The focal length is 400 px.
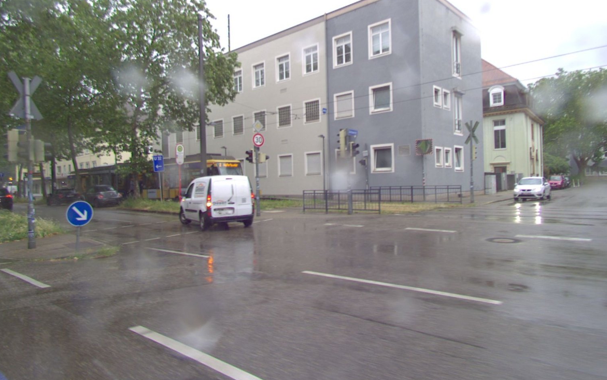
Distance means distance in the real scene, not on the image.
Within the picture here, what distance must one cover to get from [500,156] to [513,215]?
127 feet

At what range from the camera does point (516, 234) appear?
9761mm

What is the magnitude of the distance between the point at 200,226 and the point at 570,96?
268 feet

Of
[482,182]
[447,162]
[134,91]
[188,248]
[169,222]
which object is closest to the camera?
[188,248]

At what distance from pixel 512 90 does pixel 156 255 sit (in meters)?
44.5

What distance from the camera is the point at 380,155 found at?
1036 inches

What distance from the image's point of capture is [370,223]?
13.0m

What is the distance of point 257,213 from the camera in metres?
13.4

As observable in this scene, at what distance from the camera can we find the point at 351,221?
14135 millimetres

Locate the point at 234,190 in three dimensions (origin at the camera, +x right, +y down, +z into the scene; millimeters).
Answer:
(-2218, 16, 13013)

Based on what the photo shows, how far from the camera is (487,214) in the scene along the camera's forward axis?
1488 centimetres

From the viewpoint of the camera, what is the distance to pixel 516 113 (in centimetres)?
4694

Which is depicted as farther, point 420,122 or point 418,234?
point 420,122

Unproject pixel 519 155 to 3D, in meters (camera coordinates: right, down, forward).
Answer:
(25.57, -3.93, 46.96)

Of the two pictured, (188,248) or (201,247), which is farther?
(188,248)

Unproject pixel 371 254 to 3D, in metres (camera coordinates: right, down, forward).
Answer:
(4.52, 4.10, 26.54)

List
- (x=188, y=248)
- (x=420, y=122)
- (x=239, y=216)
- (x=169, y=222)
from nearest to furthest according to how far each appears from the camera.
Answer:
(x=239, y=216) < (x=188, y=248) < (x=169, y=222) < (x=420, y=122)

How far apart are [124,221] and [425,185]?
712 inches

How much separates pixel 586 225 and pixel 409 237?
484cm

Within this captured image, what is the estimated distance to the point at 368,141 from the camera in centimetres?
2655

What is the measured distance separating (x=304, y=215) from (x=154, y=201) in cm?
1182

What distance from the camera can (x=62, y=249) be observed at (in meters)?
10.6

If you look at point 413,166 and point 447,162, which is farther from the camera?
point 447,162
